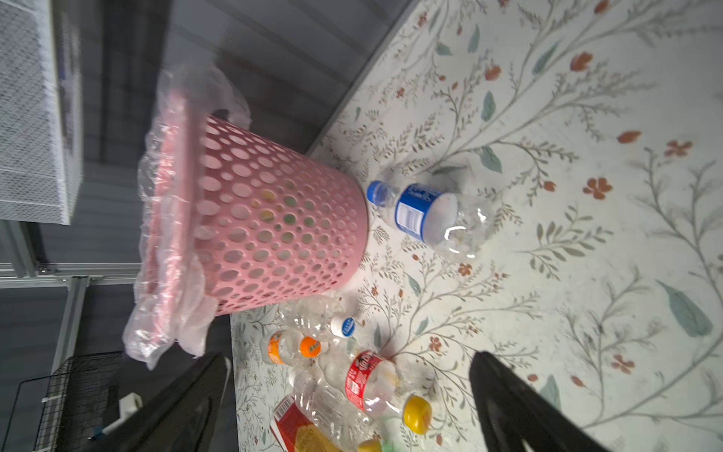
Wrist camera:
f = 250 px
gripper advance needed to reach the yellow cap near column 417, row 414 (centimeters): 8.6
lateral and vertical fingertip move to the yellow cap near column 417, row 414 (centimeters): right by 7.4; down by 19.7
the blue-label bottle near column 430, row 217 camera distance (centimeters): 24.9
